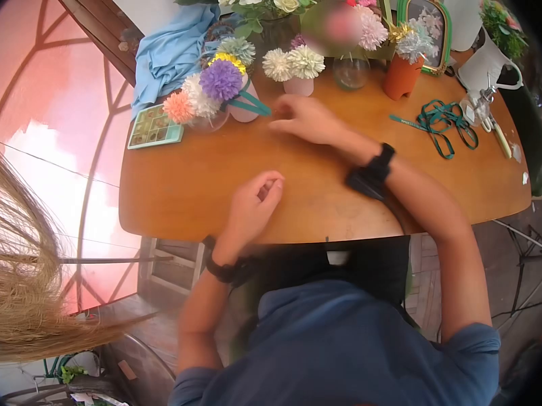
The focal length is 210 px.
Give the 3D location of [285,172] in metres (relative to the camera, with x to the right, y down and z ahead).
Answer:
(0.027, -0.057, 0.392)

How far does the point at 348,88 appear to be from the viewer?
0.390 metres

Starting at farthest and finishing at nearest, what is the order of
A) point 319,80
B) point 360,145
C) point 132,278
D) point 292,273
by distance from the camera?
point 132,278 > point 292,273 > point 319,80 > point 360,145

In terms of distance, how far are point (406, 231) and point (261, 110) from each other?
325 millimetres

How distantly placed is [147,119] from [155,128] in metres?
0.053

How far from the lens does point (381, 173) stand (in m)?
0.275

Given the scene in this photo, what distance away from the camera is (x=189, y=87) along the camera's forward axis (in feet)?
1.088

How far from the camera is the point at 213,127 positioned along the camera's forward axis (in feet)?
1.350

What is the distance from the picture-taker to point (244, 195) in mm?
318

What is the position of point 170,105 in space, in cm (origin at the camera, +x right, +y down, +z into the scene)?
(-17.8, -17.8, 31.8)

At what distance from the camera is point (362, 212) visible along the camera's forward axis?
339 millimetres

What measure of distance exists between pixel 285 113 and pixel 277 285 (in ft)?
1.618

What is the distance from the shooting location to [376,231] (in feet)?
1.090

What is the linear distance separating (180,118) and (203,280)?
11.66 inches

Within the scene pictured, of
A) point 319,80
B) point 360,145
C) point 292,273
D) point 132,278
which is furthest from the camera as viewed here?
point 132,278

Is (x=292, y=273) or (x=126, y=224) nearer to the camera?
(x=126, y=224)

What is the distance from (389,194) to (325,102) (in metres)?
0.229

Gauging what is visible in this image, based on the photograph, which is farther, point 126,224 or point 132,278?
point 132,278

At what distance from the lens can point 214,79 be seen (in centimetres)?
25.6

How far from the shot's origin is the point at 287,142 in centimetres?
39.2

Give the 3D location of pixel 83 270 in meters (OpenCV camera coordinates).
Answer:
(-0.960, 0.353, 0.712)

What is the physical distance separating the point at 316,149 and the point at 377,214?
0.535ft
